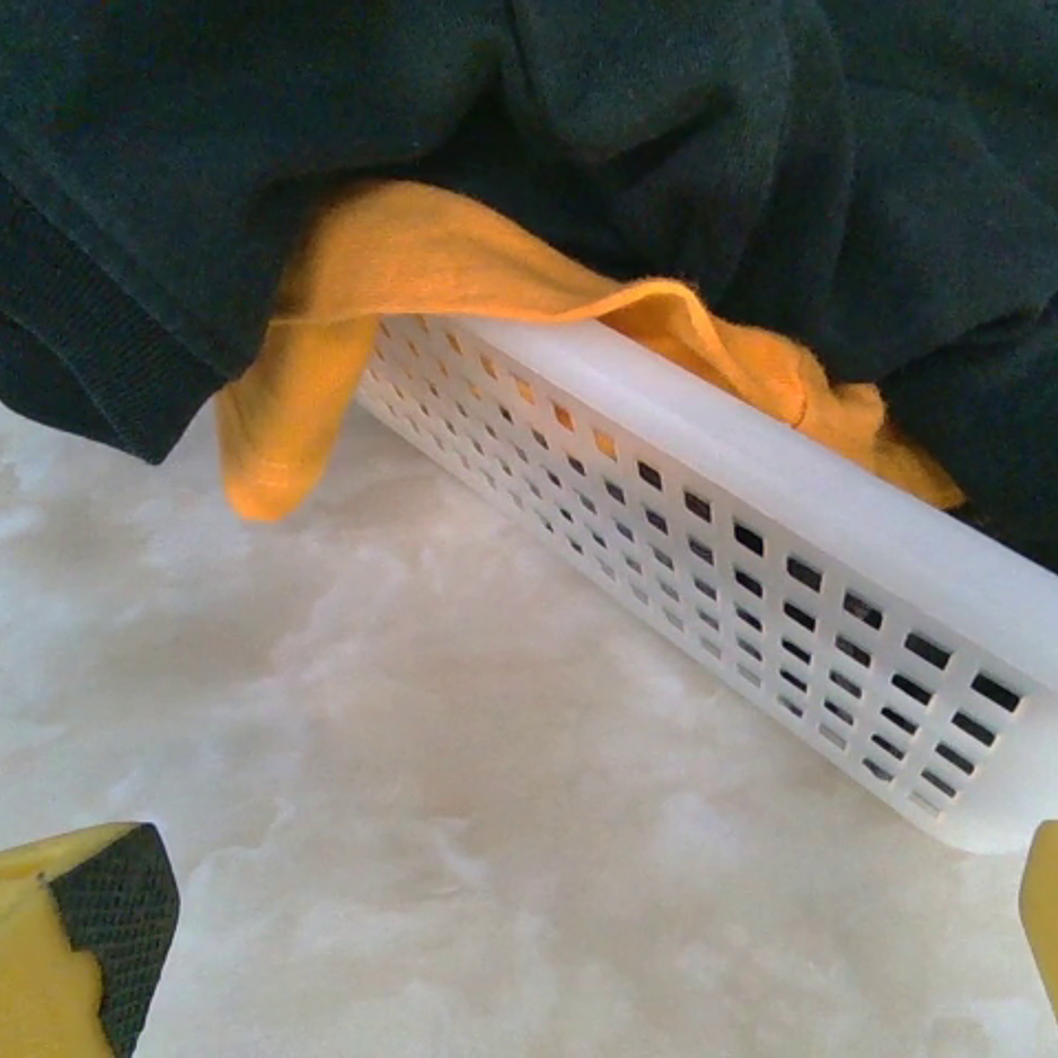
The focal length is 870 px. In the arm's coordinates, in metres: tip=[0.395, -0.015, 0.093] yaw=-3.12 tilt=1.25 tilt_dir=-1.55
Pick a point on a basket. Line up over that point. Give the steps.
Basket: at (772, 596)
Spot straight below the gripper: below the image
Gap right in the image ≈ 0.030 m
Gap up in the image ≈ 0.055 m
Image right, in the arm's axes = (cos(yaw), sin(yaw)) = (cos(-3.12), sin(-3.12)) = (-1.000, -0.022)
Image up, in the arm's axes = (-sin(yaw), cos(yaw)) = (0.022, -1.000)
Move = gap right × image right + gap up × image up = 0.030 × (-1.000, -0.022) + 0.055 × (0.022, -1.000) = (-0.029, -0.056) m
New position = tip + move = (0.395, -0.015) + (-0.029, -0.056) = (0.366, -0.071) m
Length of the move = √((-0.029)² + (-0.056)²) = 0.063 m
Lined up before moving (within 0.02 m)? 0.063 ≥ 0.02, so no
